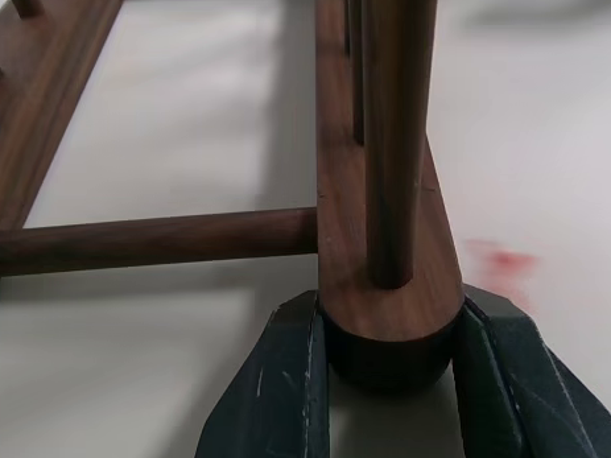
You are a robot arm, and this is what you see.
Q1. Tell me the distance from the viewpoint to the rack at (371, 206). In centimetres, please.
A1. 7.7 cm

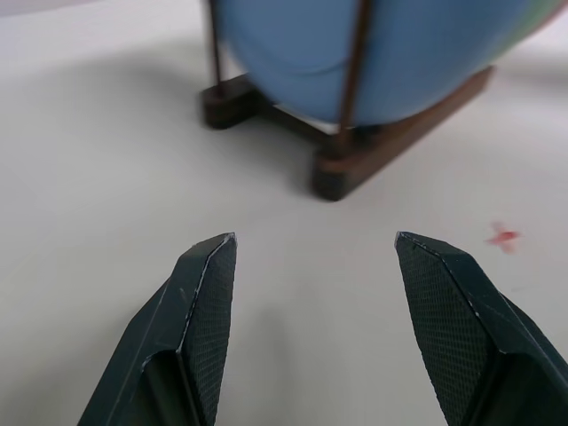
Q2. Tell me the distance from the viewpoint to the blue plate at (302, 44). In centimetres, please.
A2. 16.4 cm

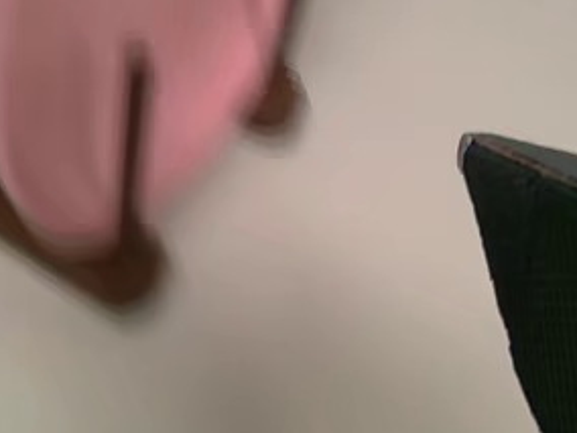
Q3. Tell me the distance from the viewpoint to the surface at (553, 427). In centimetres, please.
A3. 8.9 cm

